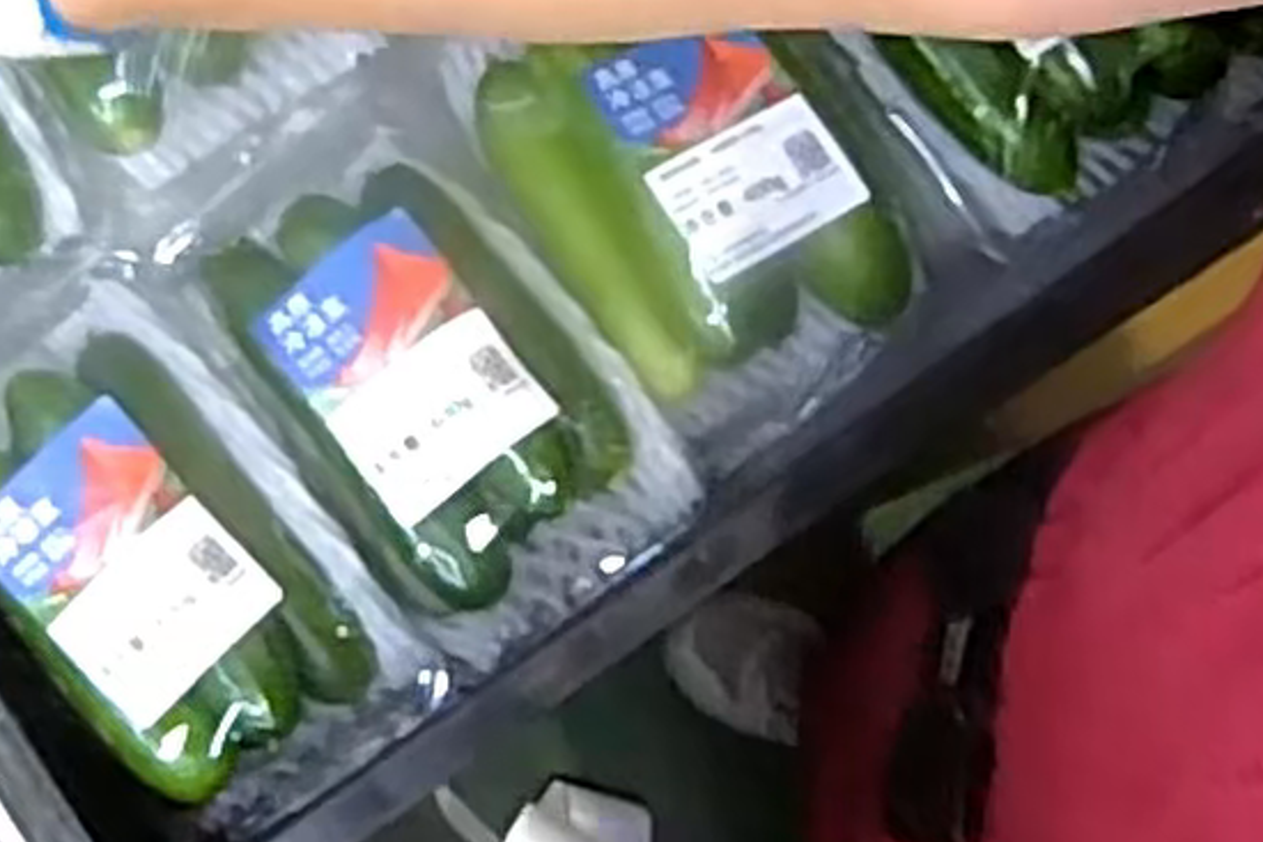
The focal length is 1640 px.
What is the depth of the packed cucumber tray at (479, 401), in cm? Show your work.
Endpoints: (277, 164), (596, 596)
True size ≈ 16.5 cm
Size in pixels = √((596 - 277)² + (596 - 164)²) = 537 px
Depth = focal length × true size / size in pixels = 1640 × 16.5 / 537 = 50.4 cm
